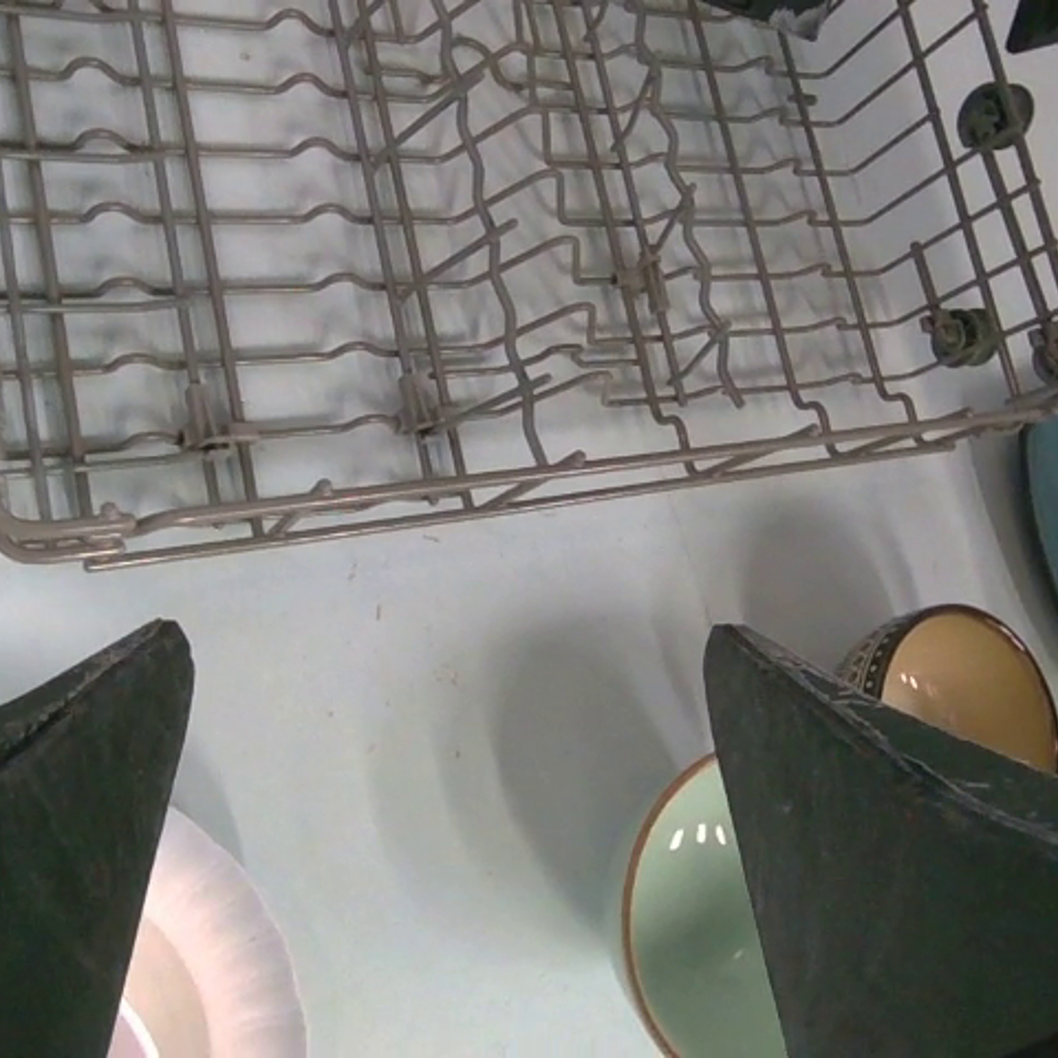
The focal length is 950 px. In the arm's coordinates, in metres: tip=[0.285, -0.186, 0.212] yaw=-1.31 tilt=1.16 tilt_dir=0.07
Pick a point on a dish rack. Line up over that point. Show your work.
Dish rack: pixel (417, 263)
Where the gripper would land: (211, 709)
Gap right in the image ≈ 0.072 m
Gap up in the image ≈ 0.185 m
Image right, in the arm's axes = (cos(yaw), sin(yaw)) = (cos(-1.31), sin(-1.31)) = (0.258, -0.966)
Image up, in the arm's axes = (-sin(yaw), cos(yaw)) = (0.966, 0.258)
Move = gap right × image right + gap up × image up = 0.072 × (0.258, -0.966) + 0.185 × (0.966, 0.258) = (0.197, -0.022) m
Target = tip + move = (0.285, -0.186) + (0.197, -0.022) = (0.482, -0.208) m
Distance to move = √(0.197² + (-0.022)²) = 0.198 m
Lined up already (within 0.02 m)? 0.198 ≥ 0.02, so no
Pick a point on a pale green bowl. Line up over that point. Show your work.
Pale green bowl: pixel (691, 935)
Where the gripper would land: (211, 709)
Gap right in the image ≈ 0.188 m
Gap up in the image ≈ -0.085 m
Image right, in the arm's axes = (cos(yaw), sin(yaw)) = (cos(-1.31), sin(-1.31)) = (0.258, -0.966)
Image up, in the arm's axes = (-sin(yaw), cos(yaw)) = (0.966, 0.258)
Move = gap right × image right + gap up × image up = 0.188 × (0.258, -0.966) + (-0.085) × (0.966, 0.258) = (-0.034, -0.204) m
Target = tip + move = (0.285, -0.186) + (-0.034, -0.204) = (0.251, -0.390) m
Distance to move = √((-0.034)² + (-0.204)²) = 0.207 m
Lined up already (within 0.02 m)? 0.207 ≥ 0.02, so no
